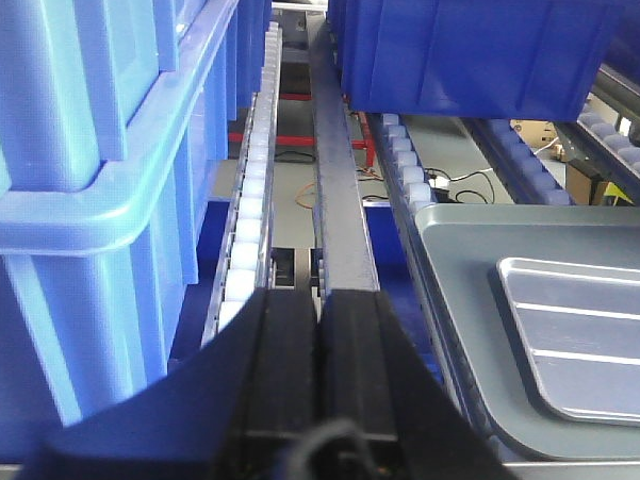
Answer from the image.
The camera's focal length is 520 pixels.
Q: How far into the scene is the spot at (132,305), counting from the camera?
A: Approx. 0.244 m
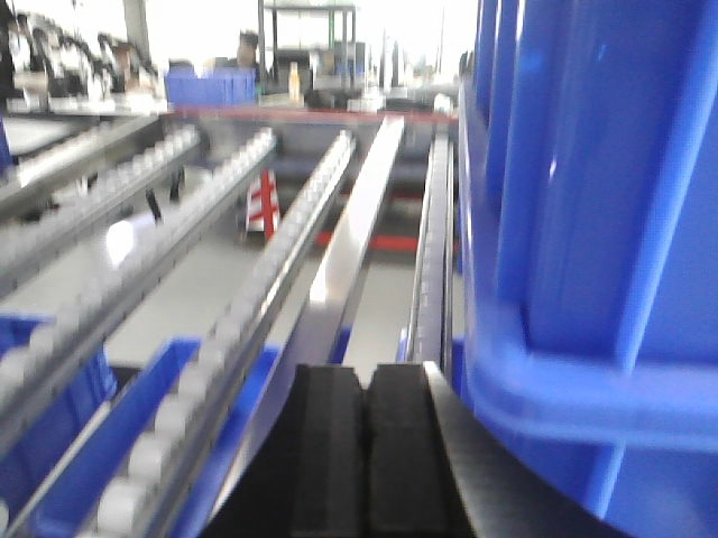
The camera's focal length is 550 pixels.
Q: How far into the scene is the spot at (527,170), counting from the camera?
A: Approx. 0.187 m
